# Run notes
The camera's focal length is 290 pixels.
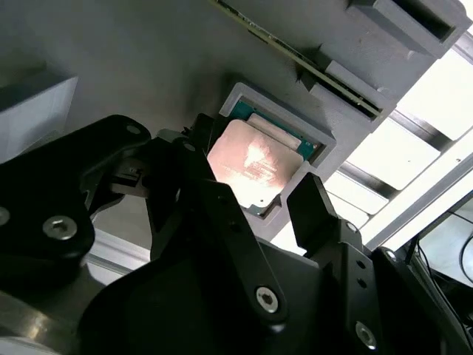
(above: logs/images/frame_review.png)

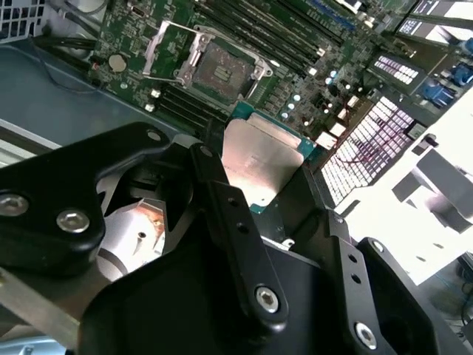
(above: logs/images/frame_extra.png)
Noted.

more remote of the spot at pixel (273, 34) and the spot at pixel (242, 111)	The spot at pixel (273, 34).
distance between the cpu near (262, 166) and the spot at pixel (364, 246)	0.061 m.
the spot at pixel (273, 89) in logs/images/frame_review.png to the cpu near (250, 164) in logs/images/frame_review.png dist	0.038 m.
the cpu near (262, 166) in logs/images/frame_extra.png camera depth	0.148 m.
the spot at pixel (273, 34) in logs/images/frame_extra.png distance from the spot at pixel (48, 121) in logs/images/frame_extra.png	0.247 m.
